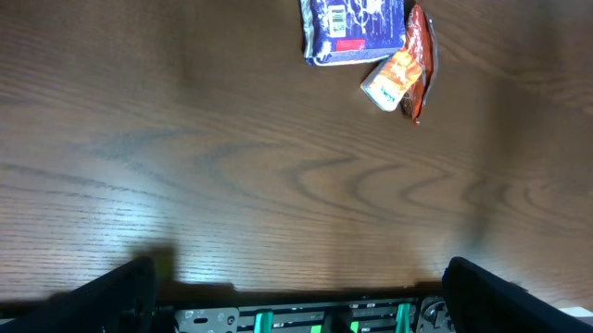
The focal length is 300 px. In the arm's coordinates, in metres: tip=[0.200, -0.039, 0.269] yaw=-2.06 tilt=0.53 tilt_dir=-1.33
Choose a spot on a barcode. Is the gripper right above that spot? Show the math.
Barcode: at (334, 27)
Going straight down, the gripper lands at: (200, 170)
Error right in the image ≈ 0.143 m
Error up in the image ≈ 0.164 m
Image right, in the arm's axes = (cos(yaw), sin(yaw)) = (cos(-2.06), sin(-2.06)) = (-0.470, -0.883)
Image up, in the arm's axes = (-sin(yaw), cos(yaw)) = (0.883, -0.470)
Move = error right × image right + error up × image up = 0.143 × (-0.470, -0.883) + 0.164 × (0.883, -0.470) = (0.078, -0.203) m
Target = tip + move = (0.200, -0.039) + (0.078, -0.203) = (0.278, -0.242) m
Length of the move = √(0.078² + (-0.203)²) = 0.217 m
Lined up (within 0.02 m)? 0.217 ≥ 0.02, so no
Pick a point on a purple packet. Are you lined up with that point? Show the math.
Purple packet: at (355, 28)
Going straight down, the gripper lands at: (200, 170)
Error right in the image ≈ 0.169 m
Error up in the image ≈ 0.167 m
Image right, in the arm's axes = (cos(yaw), sin(yaw)) = (cos(-2.06), sin(-2.06)) = (-0.470, -0.883)
Image up, in the arm's axes = (-sin(yaw), cos(yaw)) = (0.883, -0.470)
Move = error right × image right + error up × image up = 0.169 × (-0.470, -0.883) + 0.167 × (0.883, -0.470) = (0.068, -0.228) m
Target = tip + move = (0.200, -0.039) + (0.068, -0.228) = (0.268, -0.267) m
Length of the move = √(0.068² + (-0.228)²) = 0.238 m
Lined up (within 0.02 m)? 0.238 ≥ 0.02, so no
